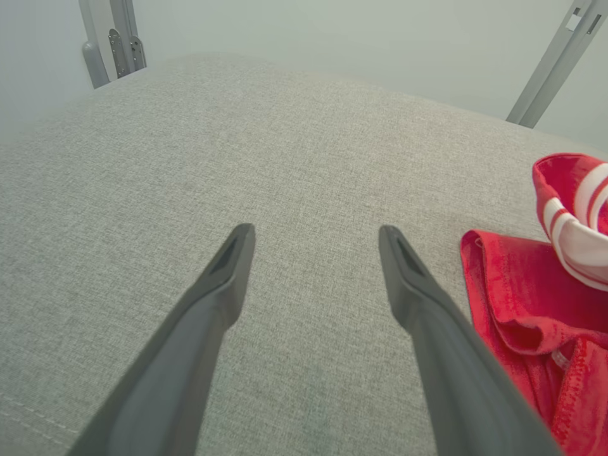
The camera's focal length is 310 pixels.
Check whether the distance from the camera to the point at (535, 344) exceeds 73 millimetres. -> Yes.
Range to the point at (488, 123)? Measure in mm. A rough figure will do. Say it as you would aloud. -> Three hundred eighty-two millimetres.
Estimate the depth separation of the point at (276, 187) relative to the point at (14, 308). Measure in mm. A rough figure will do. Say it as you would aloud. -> Seventy-one millimetres.
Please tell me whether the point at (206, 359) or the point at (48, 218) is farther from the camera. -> The point at (48, 218).
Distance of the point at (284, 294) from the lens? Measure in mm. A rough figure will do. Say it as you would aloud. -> One hundred eighty-three millimetres.
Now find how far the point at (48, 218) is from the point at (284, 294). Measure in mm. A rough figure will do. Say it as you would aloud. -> One hundred sixty-seven millimetres.
